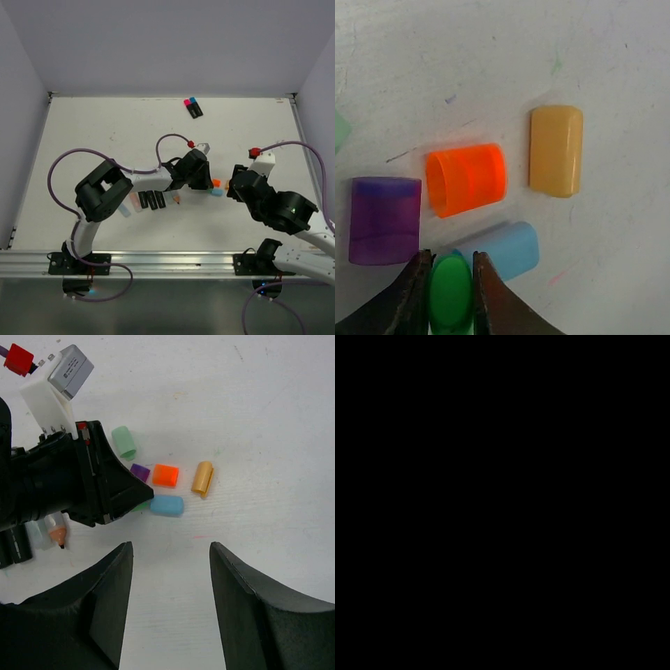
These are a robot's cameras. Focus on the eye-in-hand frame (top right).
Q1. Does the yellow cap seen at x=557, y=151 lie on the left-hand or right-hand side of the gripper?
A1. right

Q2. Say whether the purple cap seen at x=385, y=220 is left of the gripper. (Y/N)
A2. Y

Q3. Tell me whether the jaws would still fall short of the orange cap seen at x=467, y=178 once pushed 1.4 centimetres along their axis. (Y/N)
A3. Y

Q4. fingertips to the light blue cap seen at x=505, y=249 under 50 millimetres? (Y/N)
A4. Y

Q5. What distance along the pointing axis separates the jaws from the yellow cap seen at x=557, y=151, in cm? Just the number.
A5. 5.0

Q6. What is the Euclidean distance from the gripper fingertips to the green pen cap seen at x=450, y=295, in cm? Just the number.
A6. 2.2

